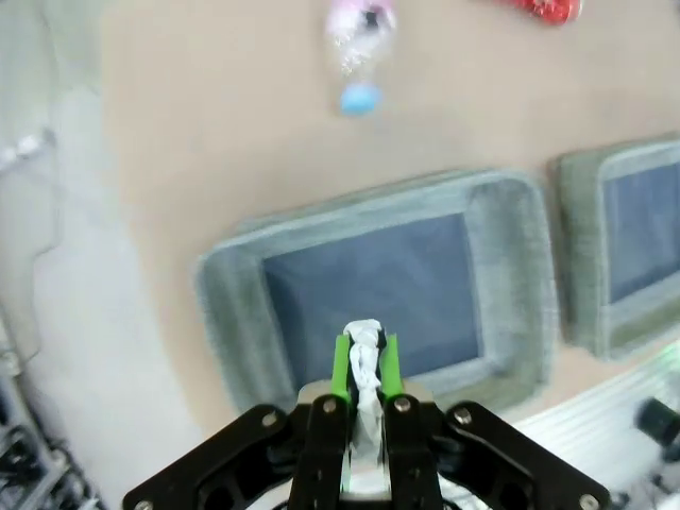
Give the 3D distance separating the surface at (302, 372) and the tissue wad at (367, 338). 26.1 cm.
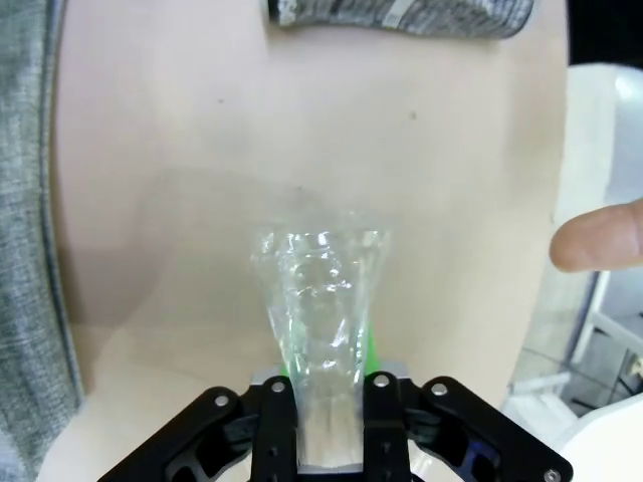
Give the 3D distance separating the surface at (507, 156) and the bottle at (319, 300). 12.1 cm.
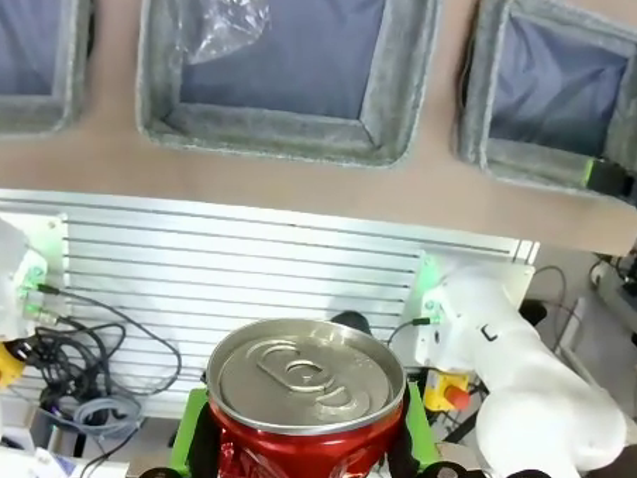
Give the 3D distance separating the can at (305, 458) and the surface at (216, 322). 75.7 cm.
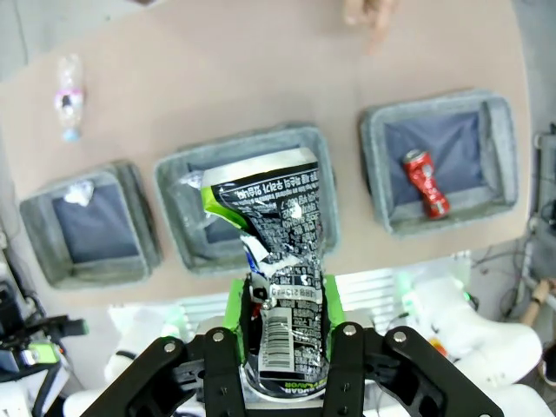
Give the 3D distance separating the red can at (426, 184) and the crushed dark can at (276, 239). 48.4 cm.
